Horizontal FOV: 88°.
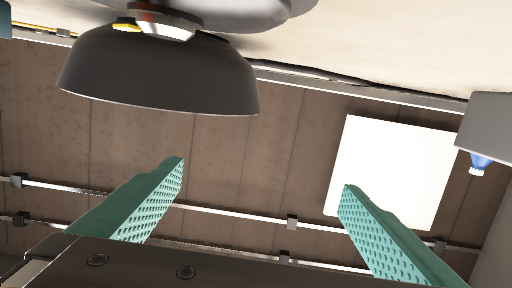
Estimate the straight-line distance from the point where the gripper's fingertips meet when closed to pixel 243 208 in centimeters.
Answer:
196.8

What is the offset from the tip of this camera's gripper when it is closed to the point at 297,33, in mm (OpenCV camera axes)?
(35, -134, 66)

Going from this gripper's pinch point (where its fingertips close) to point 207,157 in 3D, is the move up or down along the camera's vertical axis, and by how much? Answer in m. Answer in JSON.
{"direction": "down", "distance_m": 0.072}

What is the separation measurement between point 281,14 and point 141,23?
6.4 centimetres

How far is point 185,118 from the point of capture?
1922 millimetres

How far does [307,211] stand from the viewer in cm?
209.4

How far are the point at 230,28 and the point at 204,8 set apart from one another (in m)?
0.039

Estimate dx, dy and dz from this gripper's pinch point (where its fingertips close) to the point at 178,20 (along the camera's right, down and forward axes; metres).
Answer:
(-0.040, -0.086, -0.062)

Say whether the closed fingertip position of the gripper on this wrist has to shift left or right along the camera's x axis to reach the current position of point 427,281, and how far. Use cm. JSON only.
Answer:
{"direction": "right", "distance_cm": 5.7}

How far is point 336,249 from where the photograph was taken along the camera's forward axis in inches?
85.58

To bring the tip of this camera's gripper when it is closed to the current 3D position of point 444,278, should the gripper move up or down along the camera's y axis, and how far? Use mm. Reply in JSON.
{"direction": "down", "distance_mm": 19}

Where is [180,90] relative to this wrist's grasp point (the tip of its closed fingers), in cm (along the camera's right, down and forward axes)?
(-8.7, -8.8, 10.4)

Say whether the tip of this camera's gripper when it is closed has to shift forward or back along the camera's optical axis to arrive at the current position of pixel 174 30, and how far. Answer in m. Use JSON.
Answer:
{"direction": "back", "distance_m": 0.061}

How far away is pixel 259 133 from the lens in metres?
1.947

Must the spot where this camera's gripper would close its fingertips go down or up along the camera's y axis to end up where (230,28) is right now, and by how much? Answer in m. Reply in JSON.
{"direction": "up", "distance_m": 0.094}

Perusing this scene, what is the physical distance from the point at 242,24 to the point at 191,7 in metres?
0.030

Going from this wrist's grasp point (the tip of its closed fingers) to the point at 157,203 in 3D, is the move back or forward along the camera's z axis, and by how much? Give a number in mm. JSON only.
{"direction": "back", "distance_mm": 51}

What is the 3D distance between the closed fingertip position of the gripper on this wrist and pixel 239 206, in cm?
196.2

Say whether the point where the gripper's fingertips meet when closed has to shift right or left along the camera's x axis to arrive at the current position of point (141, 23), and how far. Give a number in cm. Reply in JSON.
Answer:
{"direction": "left", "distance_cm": 5.7}

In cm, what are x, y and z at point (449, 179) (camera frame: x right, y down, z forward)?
(148.8, 27.3, 202.9)
